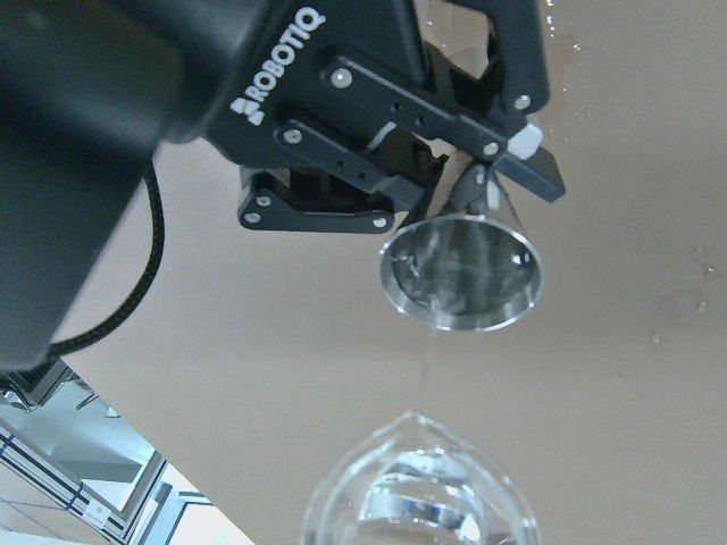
Prompt: For a 0.73 in opening, is the cup at 460,274 narrow enough?
A) Yes
B) No
Response: B

Prompt: What's the distance to the cup at 460,274 from the camera position?
A) 3.0 in
B) 6.4 in
Response: B

